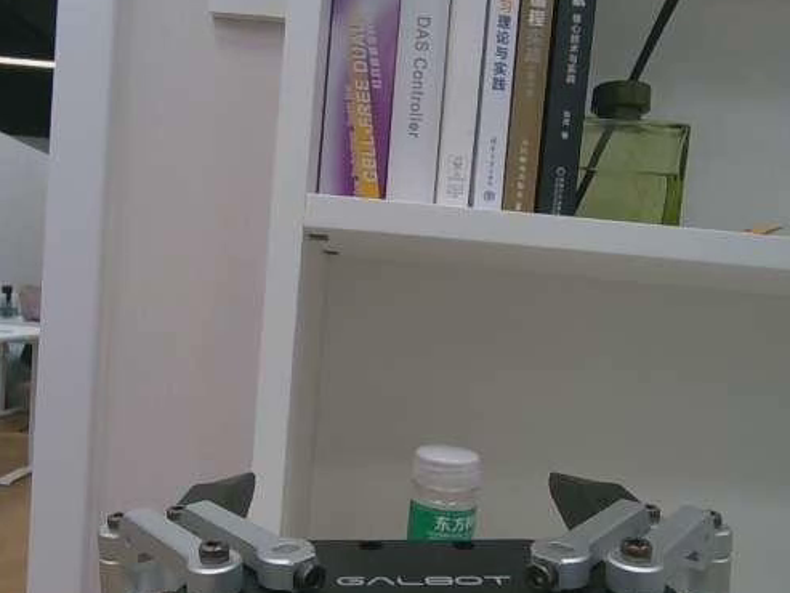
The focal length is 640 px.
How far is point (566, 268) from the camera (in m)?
0.48
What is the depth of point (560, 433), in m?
0.59
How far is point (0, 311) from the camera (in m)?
3.88
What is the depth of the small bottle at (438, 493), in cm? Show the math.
Real size ≈ 3.7 cm
Edge pixels: (412, 491), (476, 497)
Size in pixels = sqrt((476 - 412)^2 + (497 - 491)^2) = 64 px
Distance from the camera = focal length * real size / size in pixels = 640 * 3.7 / 64 = 37.0 cm
